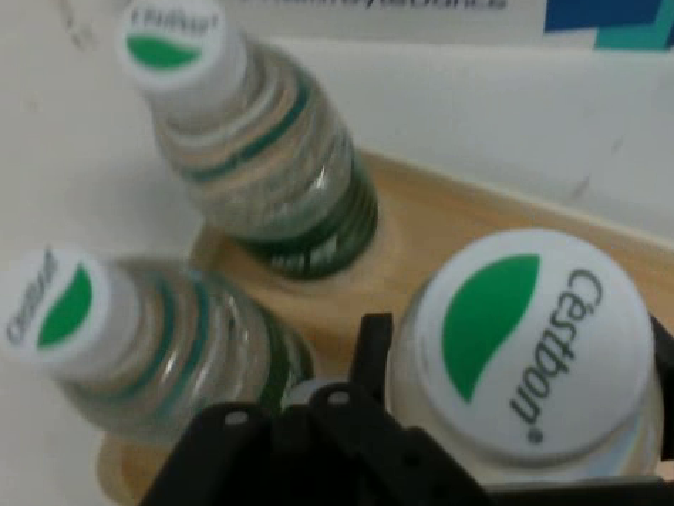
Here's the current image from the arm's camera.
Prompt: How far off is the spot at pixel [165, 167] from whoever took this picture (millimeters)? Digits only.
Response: 440

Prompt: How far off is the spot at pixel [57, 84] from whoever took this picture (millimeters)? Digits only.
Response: 461

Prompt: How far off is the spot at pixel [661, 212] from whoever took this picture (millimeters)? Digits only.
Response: 390

